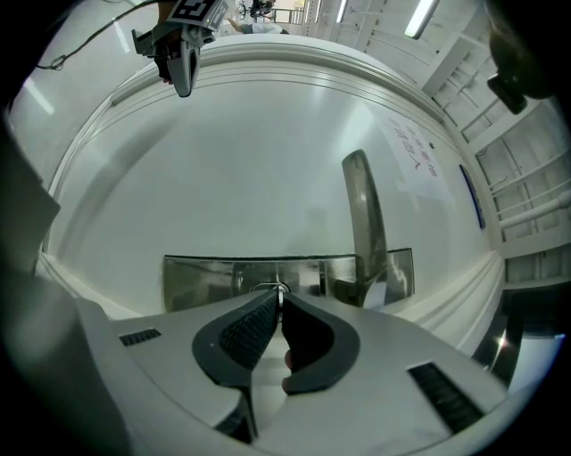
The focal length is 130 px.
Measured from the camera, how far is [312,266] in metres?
0.140

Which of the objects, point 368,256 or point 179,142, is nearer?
point 368,256

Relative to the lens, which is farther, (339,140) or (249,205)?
(339,140)

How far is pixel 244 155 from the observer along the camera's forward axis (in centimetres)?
17.8

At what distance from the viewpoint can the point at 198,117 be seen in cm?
19.6

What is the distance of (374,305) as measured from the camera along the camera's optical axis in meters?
0.079

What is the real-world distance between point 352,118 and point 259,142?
22.1 centimetres

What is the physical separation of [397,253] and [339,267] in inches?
4.01

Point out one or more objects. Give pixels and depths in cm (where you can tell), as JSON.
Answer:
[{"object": "thin metal key", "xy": [278, 288]}, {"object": "metal lock plate", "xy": [201, 280], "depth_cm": 12.6}, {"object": "lever handle", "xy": [362, 214], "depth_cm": 9.4}]

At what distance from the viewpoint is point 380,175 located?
0.195 meters

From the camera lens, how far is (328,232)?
0.525 feet

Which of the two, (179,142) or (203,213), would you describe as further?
(179,142)

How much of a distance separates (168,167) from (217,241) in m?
0.153

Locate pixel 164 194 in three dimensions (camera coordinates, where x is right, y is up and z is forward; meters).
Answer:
(-0.171, 0.044, 0.152)

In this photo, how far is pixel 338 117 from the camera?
0.226m

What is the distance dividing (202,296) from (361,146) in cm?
33.1

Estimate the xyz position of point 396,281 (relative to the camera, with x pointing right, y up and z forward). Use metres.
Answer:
(0.154, -0.078, 0.146)

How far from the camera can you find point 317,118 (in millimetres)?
217
